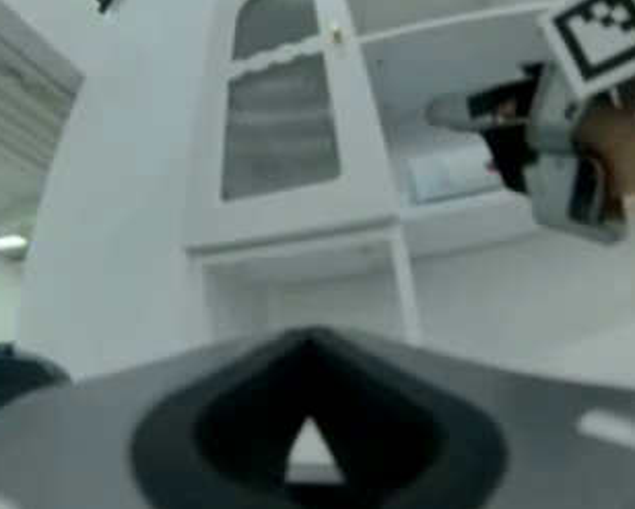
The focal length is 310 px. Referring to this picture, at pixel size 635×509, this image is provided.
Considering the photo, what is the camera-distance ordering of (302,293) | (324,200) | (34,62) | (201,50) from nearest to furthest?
(324,200) → (302,293) → (201,50) → (34,62)

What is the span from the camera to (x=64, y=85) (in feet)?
4.03

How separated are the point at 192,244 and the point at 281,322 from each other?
26.8 centimetres

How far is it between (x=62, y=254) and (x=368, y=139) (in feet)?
3.51

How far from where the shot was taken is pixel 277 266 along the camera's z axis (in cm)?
46.9

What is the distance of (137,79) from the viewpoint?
3.349 ft

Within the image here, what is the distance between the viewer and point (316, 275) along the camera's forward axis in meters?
0.56

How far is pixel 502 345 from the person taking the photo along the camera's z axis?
51.0 cm

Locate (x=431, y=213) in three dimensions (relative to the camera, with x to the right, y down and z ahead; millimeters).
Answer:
(134, -45, 353)

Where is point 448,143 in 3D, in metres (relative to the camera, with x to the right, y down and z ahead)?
(0.282, -0.226, 0.603)

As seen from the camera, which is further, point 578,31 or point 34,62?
point 34,62

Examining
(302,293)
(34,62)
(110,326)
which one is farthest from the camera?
(34,62)

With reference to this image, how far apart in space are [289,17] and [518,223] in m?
0.56

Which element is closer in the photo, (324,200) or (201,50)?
(324,200)

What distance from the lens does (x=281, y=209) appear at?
1.290 ft

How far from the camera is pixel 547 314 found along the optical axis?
1.629ft

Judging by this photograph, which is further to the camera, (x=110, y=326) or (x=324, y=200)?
(x=110, y=326)

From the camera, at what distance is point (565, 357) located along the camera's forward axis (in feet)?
1.55

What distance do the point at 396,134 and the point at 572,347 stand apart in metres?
0.54

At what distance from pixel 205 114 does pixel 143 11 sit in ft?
5.05

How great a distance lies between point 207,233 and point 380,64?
0.42 metres

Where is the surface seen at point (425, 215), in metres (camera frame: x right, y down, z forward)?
(0.127, -0.043, 0.355)

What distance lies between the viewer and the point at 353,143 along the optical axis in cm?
38.5
